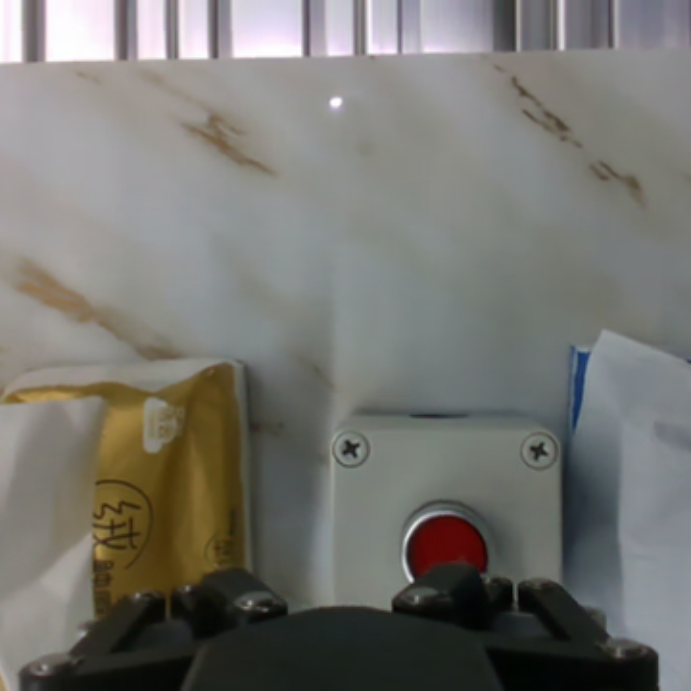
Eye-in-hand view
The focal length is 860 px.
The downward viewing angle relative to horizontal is 87 deg.
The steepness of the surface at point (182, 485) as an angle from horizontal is 39 deg.
